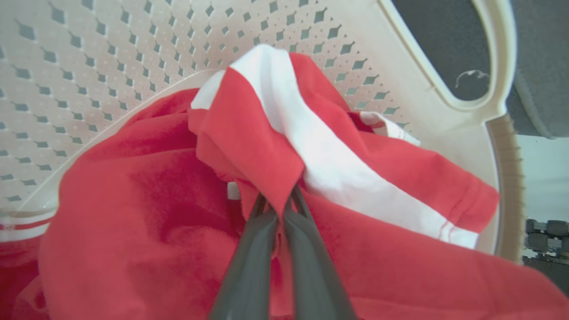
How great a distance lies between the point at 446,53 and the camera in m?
0.233

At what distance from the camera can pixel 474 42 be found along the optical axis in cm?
20.6

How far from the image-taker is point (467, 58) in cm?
22.1

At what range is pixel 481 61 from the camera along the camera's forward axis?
0.214 meters
